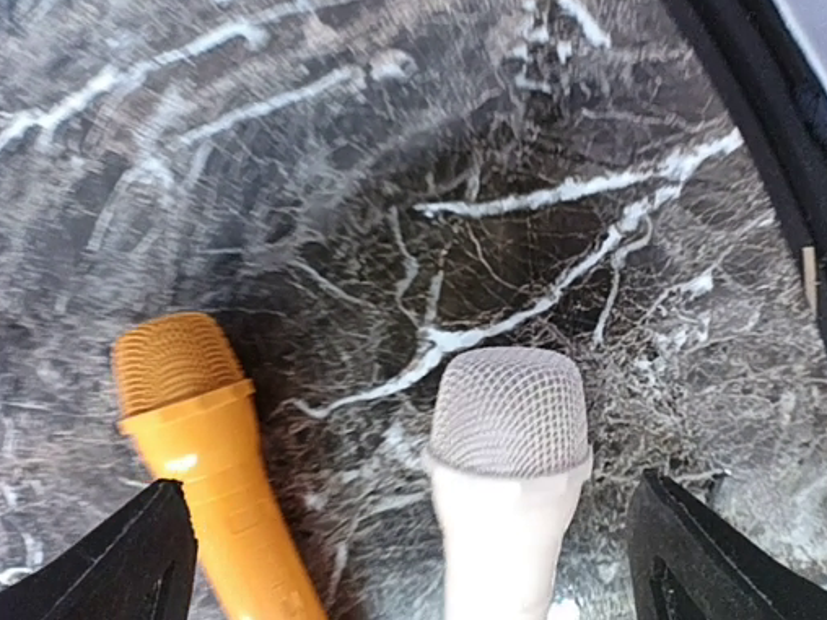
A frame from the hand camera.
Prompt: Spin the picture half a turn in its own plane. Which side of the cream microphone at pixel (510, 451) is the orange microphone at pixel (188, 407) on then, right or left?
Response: right

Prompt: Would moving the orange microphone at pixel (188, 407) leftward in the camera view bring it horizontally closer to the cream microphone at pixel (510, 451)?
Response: no

